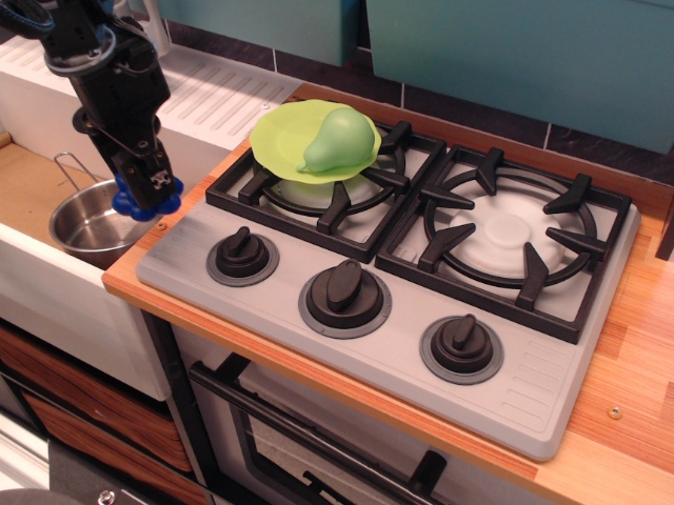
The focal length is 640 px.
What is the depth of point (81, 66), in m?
0.344
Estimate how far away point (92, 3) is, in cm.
32.4
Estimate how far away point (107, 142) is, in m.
0.427
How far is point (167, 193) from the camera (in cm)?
42.9
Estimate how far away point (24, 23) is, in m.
0.332
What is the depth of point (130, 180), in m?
0.391
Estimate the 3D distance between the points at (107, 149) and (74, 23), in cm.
11.6
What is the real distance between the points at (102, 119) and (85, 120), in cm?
4.6
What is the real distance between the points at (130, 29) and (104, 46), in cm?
2.0
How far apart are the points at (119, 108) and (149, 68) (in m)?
0.029
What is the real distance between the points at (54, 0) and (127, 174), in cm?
10.3
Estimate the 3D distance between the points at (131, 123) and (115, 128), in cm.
1.0
